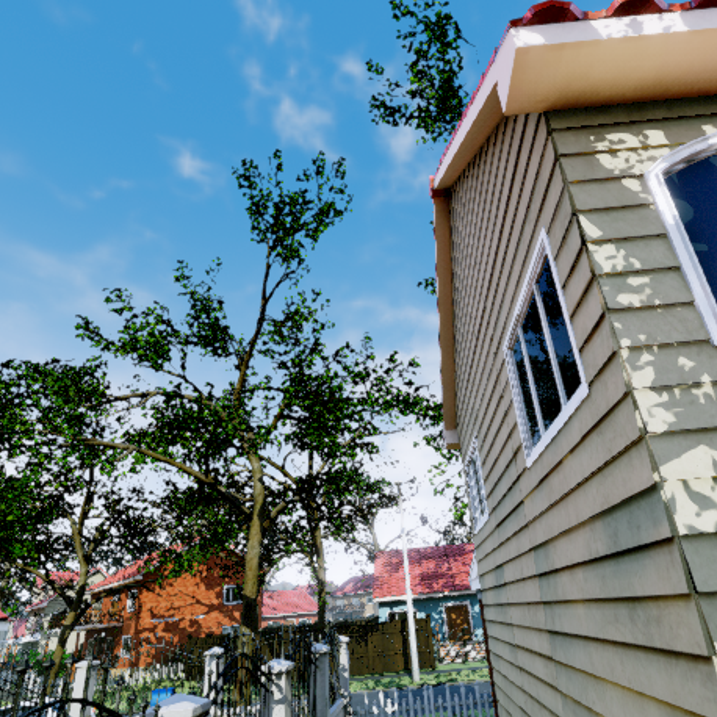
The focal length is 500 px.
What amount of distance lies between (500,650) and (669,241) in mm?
7103

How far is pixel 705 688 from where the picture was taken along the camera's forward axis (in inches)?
82.0

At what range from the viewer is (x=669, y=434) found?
246 cm

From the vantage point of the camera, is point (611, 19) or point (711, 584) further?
point (611, 19)

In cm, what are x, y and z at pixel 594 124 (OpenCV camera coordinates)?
(167, -165, 347)

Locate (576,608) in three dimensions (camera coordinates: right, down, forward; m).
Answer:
(1.73, 1.97, 3.77)

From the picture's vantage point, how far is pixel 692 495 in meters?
2.31

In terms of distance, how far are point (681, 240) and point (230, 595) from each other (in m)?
45.2

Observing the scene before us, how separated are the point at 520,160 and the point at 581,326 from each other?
6.06 feet

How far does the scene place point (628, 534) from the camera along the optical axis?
2727 millimetres

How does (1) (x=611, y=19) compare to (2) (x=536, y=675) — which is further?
(2) (x=536, y=675)

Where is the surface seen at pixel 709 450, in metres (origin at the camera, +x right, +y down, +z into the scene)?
(1.78, 0.46, 2.39)

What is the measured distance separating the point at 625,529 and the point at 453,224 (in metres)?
6.70

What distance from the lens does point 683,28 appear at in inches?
123

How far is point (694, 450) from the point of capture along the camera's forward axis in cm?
240

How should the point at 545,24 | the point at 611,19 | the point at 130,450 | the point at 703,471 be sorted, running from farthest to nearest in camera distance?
the point at 130,450
the point at 545,24
the point at 611,19
the point at 703,471

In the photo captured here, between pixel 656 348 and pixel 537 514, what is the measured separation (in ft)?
8.24

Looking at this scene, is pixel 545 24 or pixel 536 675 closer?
pixel 545 24

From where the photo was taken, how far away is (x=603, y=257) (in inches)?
117

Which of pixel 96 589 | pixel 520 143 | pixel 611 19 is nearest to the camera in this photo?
pixel 611 19

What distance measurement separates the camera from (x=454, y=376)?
1029 centimetres

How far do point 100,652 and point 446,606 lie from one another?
29.8 m

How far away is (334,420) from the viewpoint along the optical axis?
20.1m
